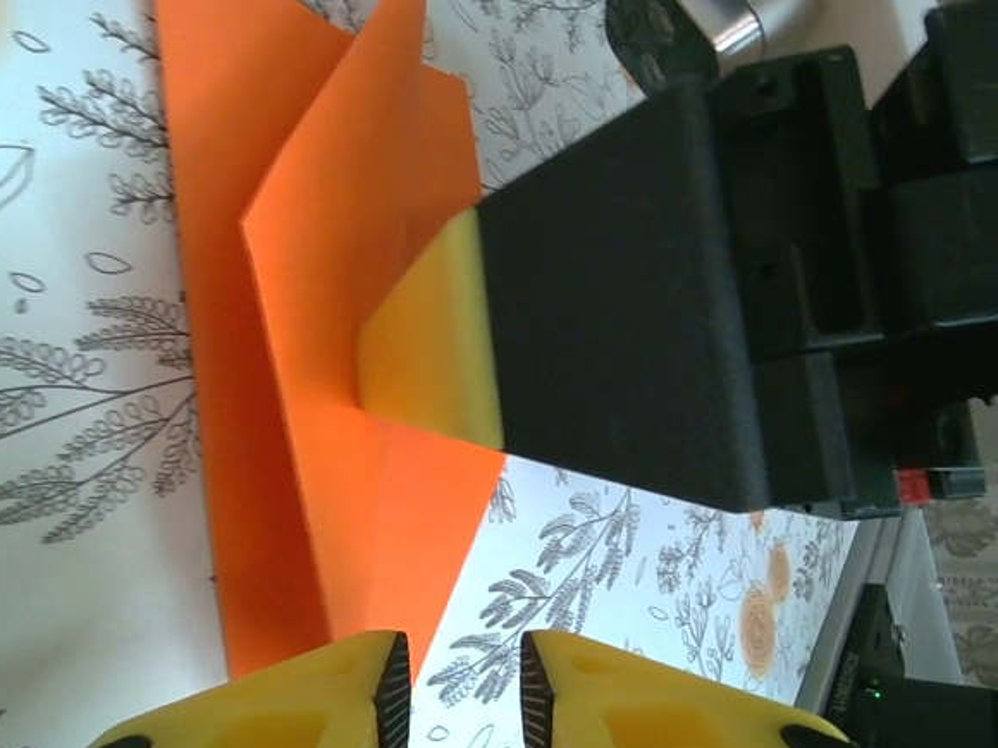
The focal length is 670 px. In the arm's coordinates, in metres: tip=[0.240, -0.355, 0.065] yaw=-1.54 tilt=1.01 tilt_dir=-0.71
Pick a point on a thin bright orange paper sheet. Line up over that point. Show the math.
Thin bright orange paper sheet: pixel (346, 515)
Going straight down, the gripper lands at: (276, 637)
Gap right in the image ≈ 0.008 m
Gap up in the image ≈ 0.023 m
Image right, in the arm's axes = (cos(yaw), sin(yaw)) = (cos(-1.54), sin(-1.54)) = (0.031, -1.000)
Image up, in the arm's axes = (-sin(yaw), cos(yaw)) = (1.000, 0.031)
Move = gap right × image right + gap up × image up = 0.008 × (0.031, -1.000) + 0.023 × (1.000, 0.031) = (0.023, -0.007) m
Goal = tip + move = (0.240, -0.355) + (0.023, -0.007) = (0.263, -0.362) m
Length of the move = √(0.023² + (-0.007)²) = 0.024 m
Lined up before the move (within 0.02 m)? 0.024 ≥ 0.02, so no
